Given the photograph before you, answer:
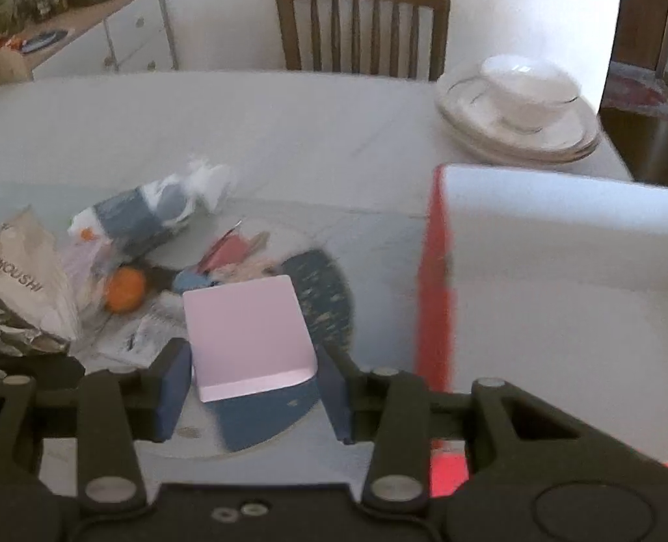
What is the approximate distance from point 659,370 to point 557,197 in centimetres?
17.0

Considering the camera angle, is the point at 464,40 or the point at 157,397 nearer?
the point at 157,397

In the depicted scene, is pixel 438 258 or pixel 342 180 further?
pixel 342 180

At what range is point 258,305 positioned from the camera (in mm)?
159

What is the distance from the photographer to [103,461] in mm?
61

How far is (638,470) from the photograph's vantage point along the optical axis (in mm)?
60

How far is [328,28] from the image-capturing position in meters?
1.182

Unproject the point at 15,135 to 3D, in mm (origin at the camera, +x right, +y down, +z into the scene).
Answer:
(-479, -205, 604)

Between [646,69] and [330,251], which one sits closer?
[330,251]

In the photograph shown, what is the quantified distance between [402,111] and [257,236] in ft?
0.910

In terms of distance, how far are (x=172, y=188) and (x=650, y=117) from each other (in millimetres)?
2593

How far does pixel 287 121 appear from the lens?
0.582 meters

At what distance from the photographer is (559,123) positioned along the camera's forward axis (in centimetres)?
50.1

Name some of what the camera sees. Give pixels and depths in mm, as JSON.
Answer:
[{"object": "grey-white packet", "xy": [149, 214], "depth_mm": 387}, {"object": "bowl", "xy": [520, 113], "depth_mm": 474}, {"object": "red box", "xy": [590, 307], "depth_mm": 373}, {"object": "pink block", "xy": [248, 336], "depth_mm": 152}, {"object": "wooden chair", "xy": [360, 21], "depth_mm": 1149}, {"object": "sideboard", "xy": [84, 33], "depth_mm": 883}]

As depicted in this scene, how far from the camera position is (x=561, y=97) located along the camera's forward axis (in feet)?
1.531

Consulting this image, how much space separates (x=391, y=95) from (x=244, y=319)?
538 mm

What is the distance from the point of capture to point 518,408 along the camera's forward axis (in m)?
0.087

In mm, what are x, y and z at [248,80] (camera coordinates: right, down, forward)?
(-121, -279, 665)
